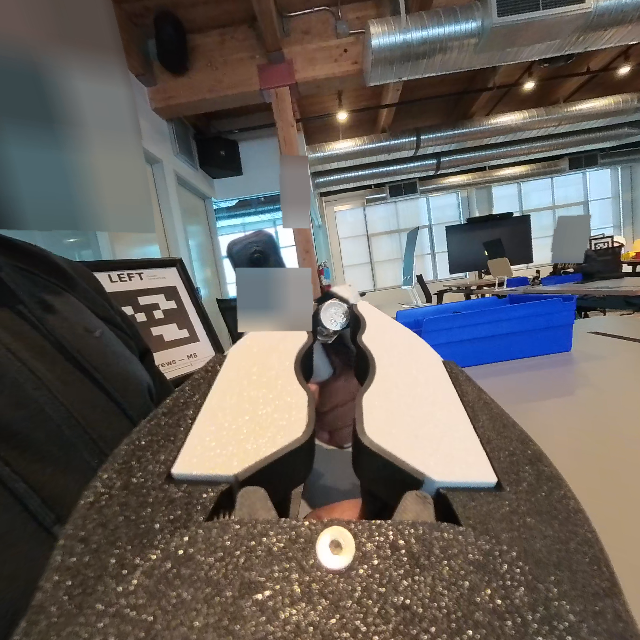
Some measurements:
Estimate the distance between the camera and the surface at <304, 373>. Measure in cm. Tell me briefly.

Roughly 10.3 cm from the viewpoint.

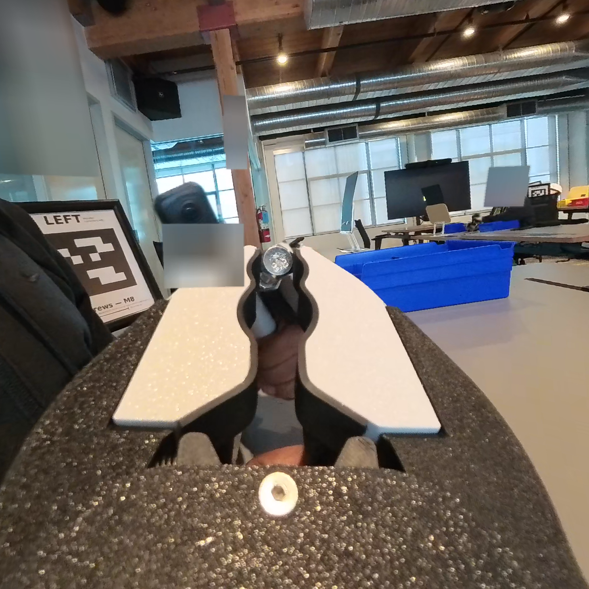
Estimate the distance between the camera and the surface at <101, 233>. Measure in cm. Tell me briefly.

Roughly 70.4 cm from the viewpoint.

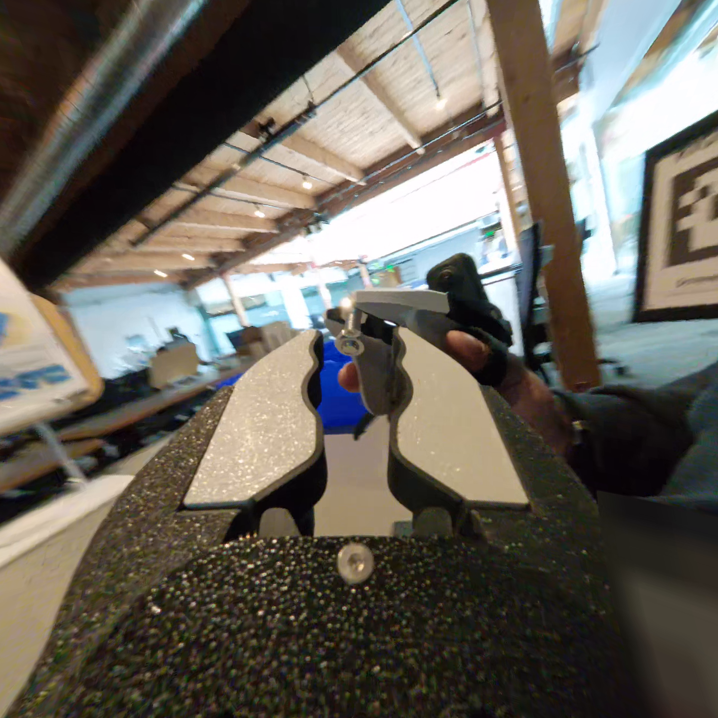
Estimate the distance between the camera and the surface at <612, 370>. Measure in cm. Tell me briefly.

Roughly 203.2 cm from the viewpoint.

